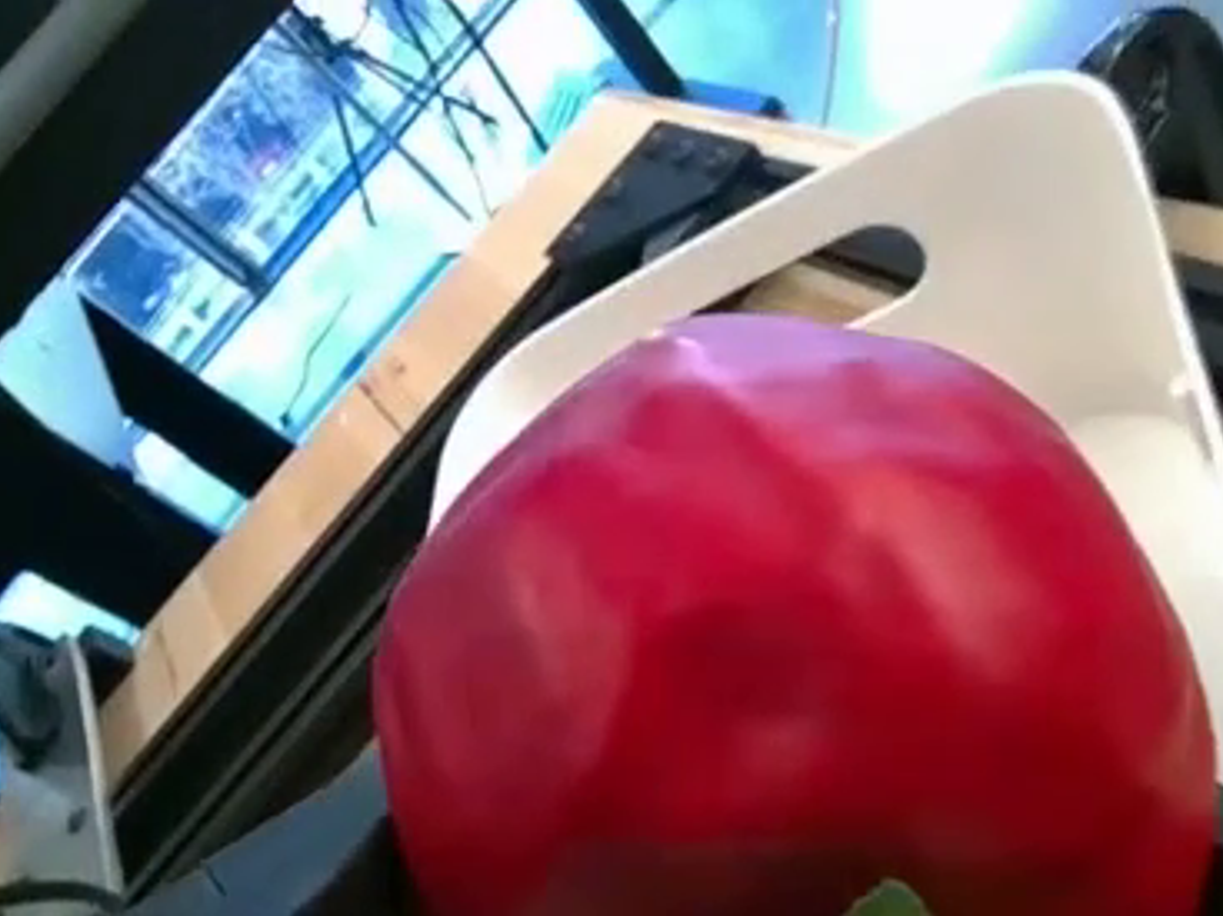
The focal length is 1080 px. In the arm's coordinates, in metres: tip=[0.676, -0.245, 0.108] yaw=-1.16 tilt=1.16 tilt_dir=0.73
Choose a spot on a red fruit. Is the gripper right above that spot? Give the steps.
Red fruit: at (804, 794)
Spot straight below the gripper: (777, 773)
Offset right in the image ≈ 0.019 m
Offset up in the image ≈ -0.021 m
Image right, in the arm's axes = (cos(yaw), sin(yaw)) = (cos(-1.16), sin(-1.16)) = (0.399, -0.917)
Image up, in the arm's axes = (-sin(yaw), cos(yaw)) = (0.917, 0.399)
Move = offset right × image right + offset up × image up = 0.019 × (0.399, -0.917) + (-0.021) × (0.917, 0.399) = (-0.012, -0.026) m
Target = tip + move = (0.676, -0.245) + (-0.012, -0.026) = (0.664, -0.271) m
Distance to move = √((-0.012)² + (-0.026)²) = 0.029 m
Lined up (within 0.02 m)? 0.029 ≥ 0.02, so no
